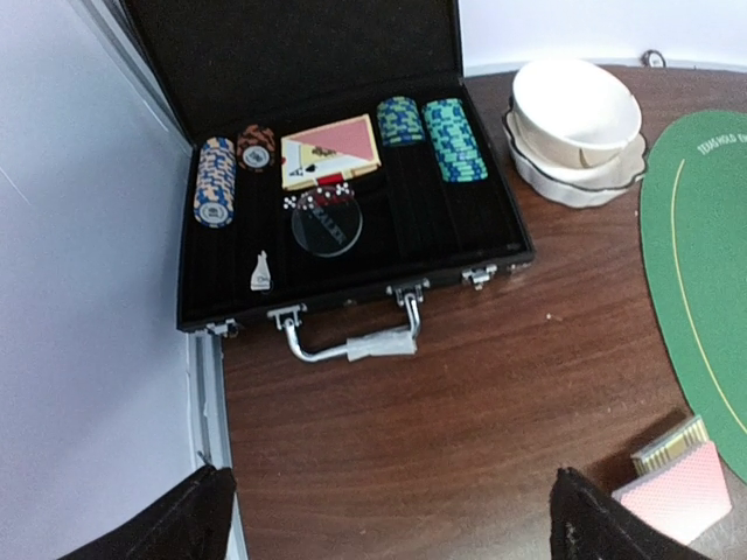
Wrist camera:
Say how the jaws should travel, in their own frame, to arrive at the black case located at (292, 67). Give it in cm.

left 9.3; up 14.9; forward 32.7

